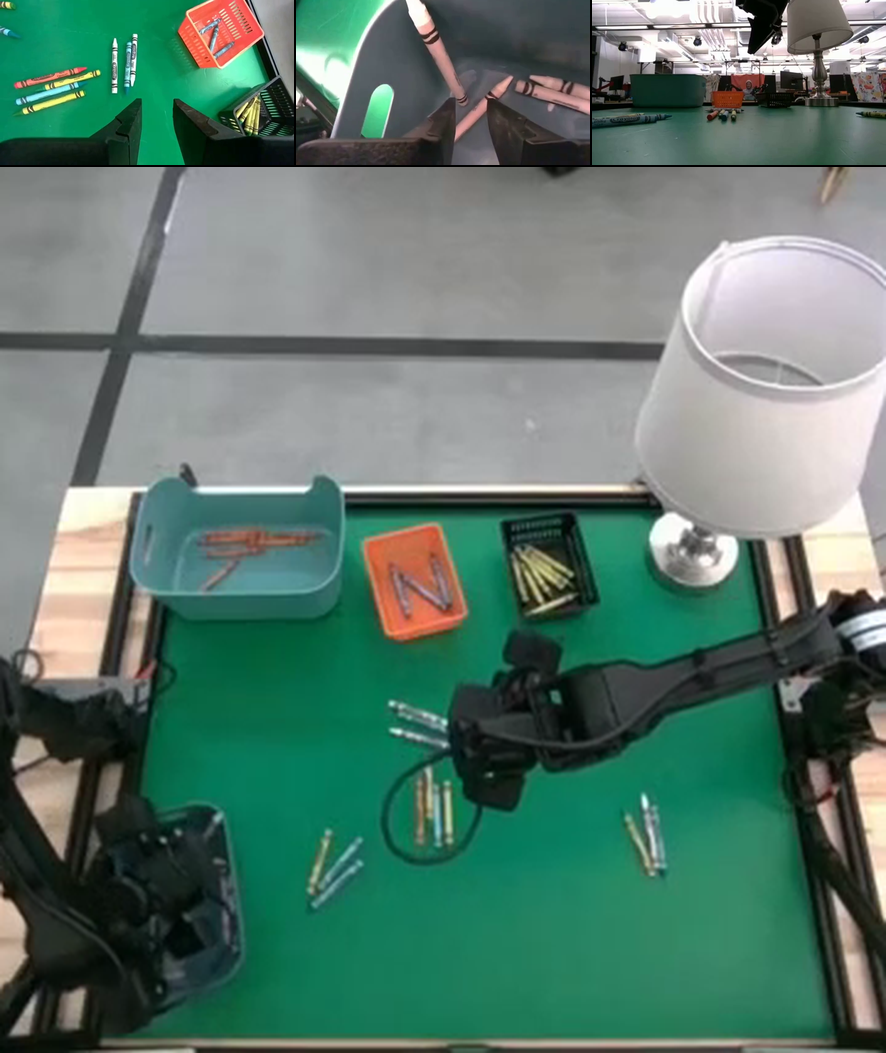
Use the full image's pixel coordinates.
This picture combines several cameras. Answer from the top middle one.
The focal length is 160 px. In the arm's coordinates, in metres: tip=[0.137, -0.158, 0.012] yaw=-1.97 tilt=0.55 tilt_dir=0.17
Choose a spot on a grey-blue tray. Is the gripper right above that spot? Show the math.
Grey-blue tray: at (411, 75)
Where the gripper would land: (477, 103)
Offset right in the image: about -0.038 m
Offset up in the image: about 0.020 m
Image right, in the arm's axes = (cos(yaw), sin(yaw)) = (cos(-1.97), sin(-1.97)) = (-0.389, -0.921)
Image up, in the arm's axes = (-sin(yaw), cos(yaw)) = (0.921, -0.389)
Move = offset right * image right + offset up * image up = -0.038 * (-0.389, -0.921) + 0.020 * (0.921, -0.389) = (0.033, 0.027) m
Goal = tip + move = (0.137, -0.158) + (0.033, 0.027) = (0.170, -0.131) m
Length of the move = sqrt(0.033^2 + 0.027^2) = 0.043 m
Lined up (within 0.02 m)? 0.043 >= 0.02, so no
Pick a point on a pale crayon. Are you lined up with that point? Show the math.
Pale crayon: at (472, 116)
Where the gripper would land: (477, 103)
Offset right in the image: about -0.003 m
Offset up in the image: about -0.010 m
Image right, in the arm's axes = (cos(yaw), sin(yaw)) = (cos(-1.97), sin(-1.97)) = (-0.389, -0.921)
Image up, in the arm's axes = (-sin(yaw), cos(yaw)) = (0.921, -0.389)
Move = offset right * image right + offset up * image up = -0.003 * (-0.389, -0.921) + (-0.010) * (0.921, -0.389) = (-0.008, 0.007) m
Goal = tip + move = (0.137, -0.158) + (-0.008, 0.007) = (0.129, -0.151) m
Length of the move = sqrt((-0.008)^2 + 0.007^2) = 0.011 m
Lined up (within 0.02 m)? 0.011 < 0.02, so yes
